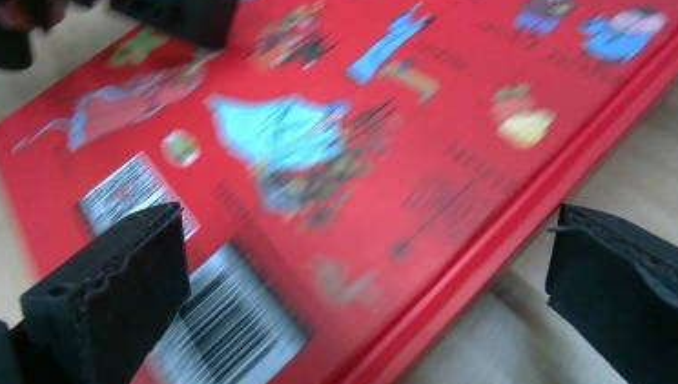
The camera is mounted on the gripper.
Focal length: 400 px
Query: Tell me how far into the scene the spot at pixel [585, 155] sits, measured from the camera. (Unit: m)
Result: Around 0.092 m.
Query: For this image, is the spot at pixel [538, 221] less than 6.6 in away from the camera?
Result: Yes.
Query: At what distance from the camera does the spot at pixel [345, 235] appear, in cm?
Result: Around 9.4 cm.
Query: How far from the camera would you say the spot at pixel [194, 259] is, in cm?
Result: Around 10.2 cm.
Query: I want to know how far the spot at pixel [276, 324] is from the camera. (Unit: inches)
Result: Around 3.5 in.
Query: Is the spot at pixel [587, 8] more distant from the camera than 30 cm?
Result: No.
